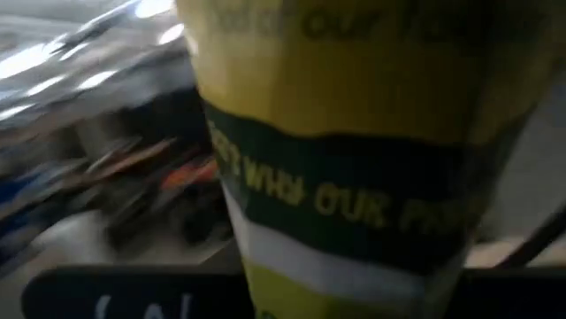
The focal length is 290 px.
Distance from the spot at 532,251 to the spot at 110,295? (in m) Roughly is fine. 0.63
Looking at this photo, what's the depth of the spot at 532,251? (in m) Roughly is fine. 0.47
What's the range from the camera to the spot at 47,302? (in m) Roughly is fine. 0.04
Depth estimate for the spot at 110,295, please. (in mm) 34
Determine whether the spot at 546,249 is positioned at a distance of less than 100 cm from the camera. yes
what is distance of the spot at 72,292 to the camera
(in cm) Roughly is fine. 3
